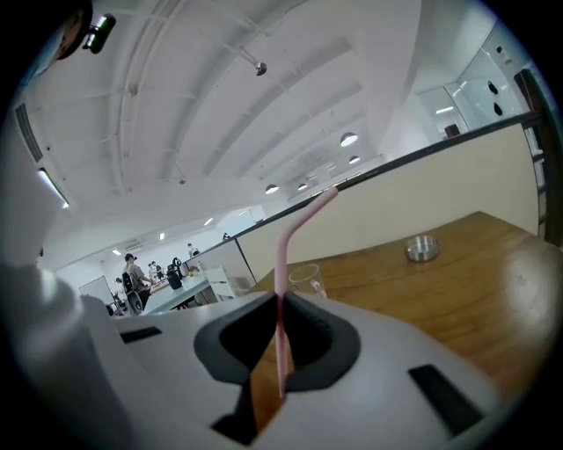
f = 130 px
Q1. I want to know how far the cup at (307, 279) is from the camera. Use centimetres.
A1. about 28.3 cm

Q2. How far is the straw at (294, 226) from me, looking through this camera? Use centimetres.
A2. about 10.3 cm

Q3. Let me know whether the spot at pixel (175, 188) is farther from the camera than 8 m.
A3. no

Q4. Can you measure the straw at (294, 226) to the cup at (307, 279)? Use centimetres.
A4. about 22.3 cm

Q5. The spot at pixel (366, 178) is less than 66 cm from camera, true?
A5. yes

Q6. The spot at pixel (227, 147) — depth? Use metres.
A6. about 3.189 m

